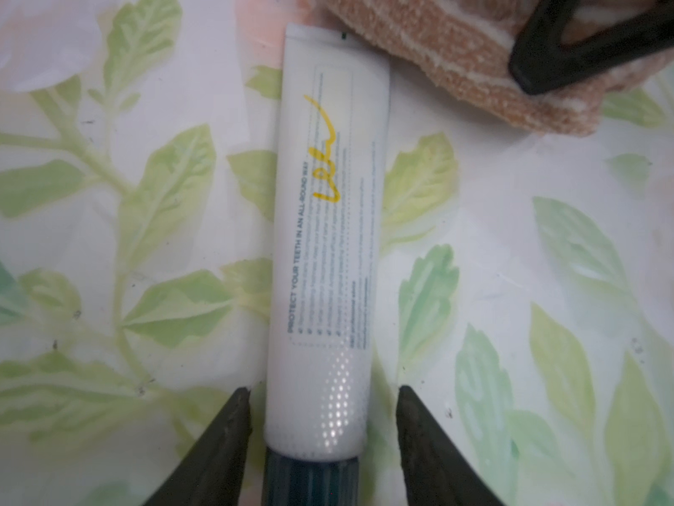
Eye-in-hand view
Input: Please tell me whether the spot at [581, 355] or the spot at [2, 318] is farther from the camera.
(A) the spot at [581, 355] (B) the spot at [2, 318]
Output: A
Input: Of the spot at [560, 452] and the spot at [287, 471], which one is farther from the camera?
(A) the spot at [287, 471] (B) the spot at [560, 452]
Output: B
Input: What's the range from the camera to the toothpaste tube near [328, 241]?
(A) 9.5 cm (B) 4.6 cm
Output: A
